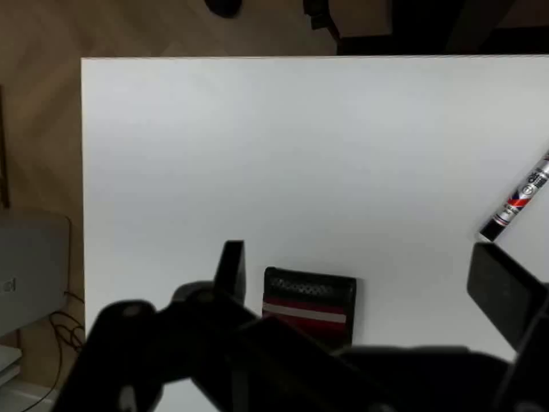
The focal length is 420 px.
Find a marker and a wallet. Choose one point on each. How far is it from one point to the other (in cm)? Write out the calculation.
Marker: pixel (527, 189), depth ≈ 41.4 cm
Wallet: pixel (307, 300), depth ≈ 47.6 cm
Offset across the image ≈ 24.6 cm
Depth offset = 47.6 − 41.4 = 6.2 cm
Total distance = √(offset across the image² + depth offset²) = √(24.6² + 6.2²) = 25.4 cm
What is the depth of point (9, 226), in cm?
136.0
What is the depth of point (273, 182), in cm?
49.8
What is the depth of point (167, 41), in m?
1.32
